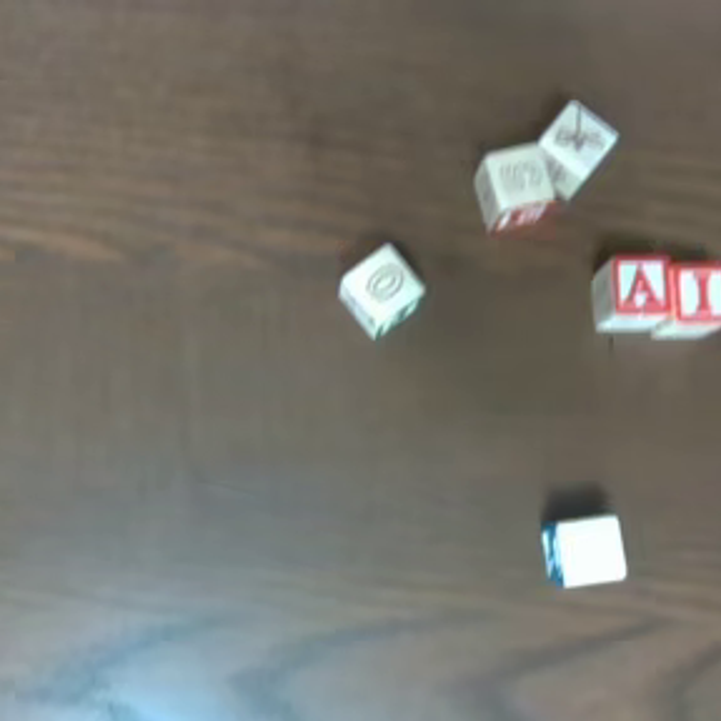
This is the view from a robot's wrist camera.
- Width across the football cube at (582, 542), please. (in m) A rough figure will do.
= 0.04
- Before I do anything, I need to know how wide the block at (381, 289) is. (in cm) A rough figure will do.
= 4
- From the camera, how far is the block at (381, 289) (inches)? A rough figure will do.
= 16
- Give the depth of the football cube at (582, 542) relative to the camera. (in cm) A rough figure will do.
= 39
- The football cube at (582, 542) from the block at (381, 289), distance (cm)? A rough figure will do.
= 16
